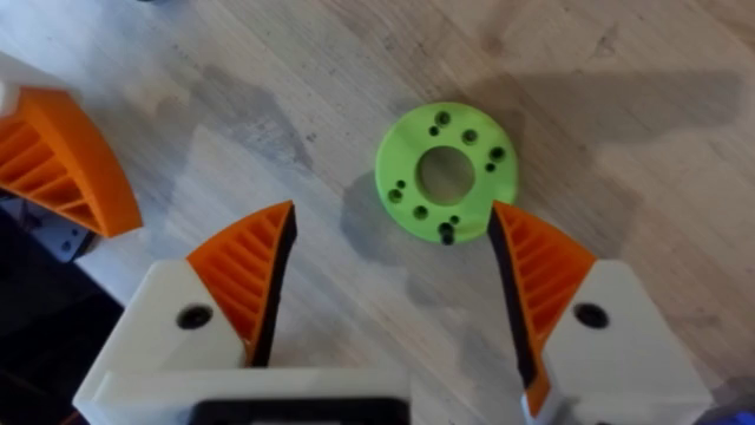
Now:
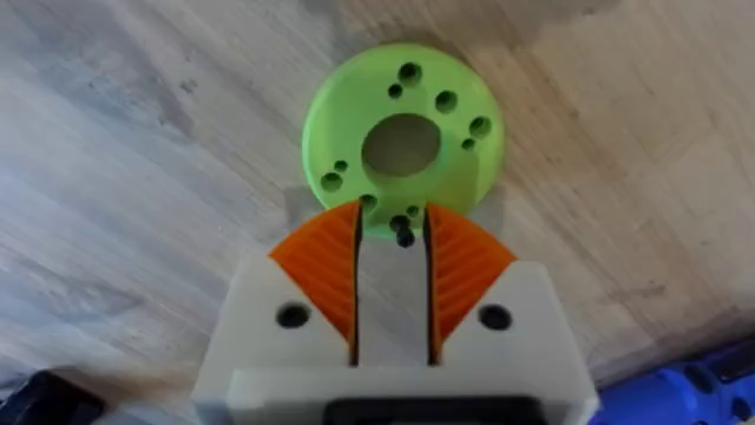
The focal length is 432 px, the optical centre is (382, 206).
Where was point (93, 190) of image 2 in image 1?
[251, 205]
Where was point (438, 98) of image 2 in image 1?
[464, 135]
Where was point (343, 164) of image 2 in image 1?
[402, 183]
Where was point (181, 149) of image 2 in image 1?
[303, 178]
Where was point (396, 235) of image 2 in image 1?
[439, 237]
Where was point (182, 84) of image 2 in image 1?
[307, 136]
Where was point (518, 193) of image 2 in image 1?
[544, 213]
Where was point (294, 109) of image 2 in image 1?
[373, 150]
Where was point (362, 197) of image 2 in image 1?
[417, 208]
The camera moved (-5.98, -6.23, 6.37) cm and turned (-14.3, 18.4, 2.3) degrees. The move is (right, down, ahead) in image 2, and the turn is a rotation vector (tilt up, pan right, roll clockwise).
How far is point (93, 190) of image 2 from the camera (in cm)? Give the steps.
Match in image 1: (251, 205)
Lens distortion: small
Corrected for the turn = (251, 205) rotated by (14.3, -18.4, -2.3) degrees = (65, 93)
Shift in y = 93 - 190 = -97 px
Pixels from centre = 93 - 206 = -113 px
Depth = (focal length × move down - pixels from centre × move ahead) / shift = (432 × (-6.23) - (-113) × 6.37) / (-97) = (-2691.36 - (-719.81)) / (-97) = -1971.55 / (-97) = 20.3 cm
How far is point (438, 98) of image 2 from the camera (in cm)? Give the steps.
Match in image 1: (464, 135)
Lens distortion: small
Corrected for the turn = (464, 135) rotated by (14.3, -18.4, -2.3) degrees = (319, 17)
Shift in x = 319 - 438 = -119 px
Pixels from centre = 319 - 382 = -63 px
Depth = (focal length × move right - pixels from centre × move ahead) / shift = (432 × (-5.98) - (-63) × 6.37) / (-119) = (-2583.36 - (-401.31)) / (-119) = -2182.05 / (-119) = 18.3 cm
